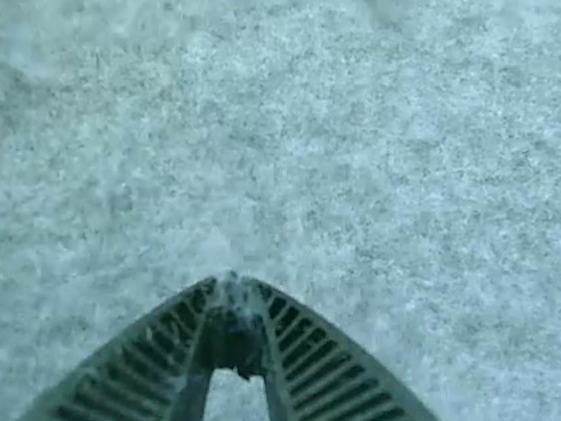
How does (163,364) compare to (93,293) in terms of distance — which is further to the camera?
(93,293)

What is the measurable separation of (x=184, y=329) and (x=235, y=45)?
97 mm

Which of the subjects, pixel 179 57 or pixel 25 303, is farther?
pixel 179 57

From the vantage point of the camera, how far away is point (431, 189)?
0.554ft

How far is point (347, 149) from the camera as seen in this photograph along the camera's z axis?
0.170m

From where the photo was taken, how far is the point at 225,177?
0.165 meters

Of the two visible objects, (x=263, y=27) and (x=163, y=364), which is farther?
(x=263, y=27)

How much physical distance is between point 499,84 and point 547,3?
3.6 centimetres

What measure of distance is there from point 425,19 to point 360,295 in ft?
0.292

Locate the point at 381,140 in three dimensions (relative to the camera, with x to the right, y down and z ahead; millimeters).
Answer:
(29, -20, 172)

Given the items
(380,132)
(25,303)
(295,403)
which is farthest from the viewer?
(380,132)

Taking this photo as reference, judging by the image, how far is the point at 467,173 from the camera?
0.171 m

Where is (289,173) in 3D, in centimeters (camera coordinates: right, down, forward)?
(0.3, -1.0, 16.7)

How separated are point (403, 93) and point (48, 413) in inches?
5.09

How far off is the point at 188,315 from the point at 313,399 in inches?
1.26

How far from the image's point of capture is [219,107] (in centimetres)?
17.0

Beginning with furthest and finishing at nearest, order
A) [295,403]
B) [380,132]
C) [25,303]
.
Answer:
[380,132]
[25,303]
[295,403]

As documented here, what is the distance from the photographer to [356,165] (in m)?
0.169

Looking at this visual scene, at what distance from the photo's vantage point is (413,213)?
0.546 ft

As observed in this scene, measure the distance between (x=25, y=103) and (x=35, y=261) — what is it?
4.5 cm

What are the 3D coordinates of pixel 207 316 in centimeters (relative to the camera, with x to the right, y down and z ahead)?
(-1.4, 2.0, 11.4)

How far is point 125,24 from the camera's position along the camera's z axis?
175 millimetres

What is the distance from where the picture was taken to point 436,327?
158mm
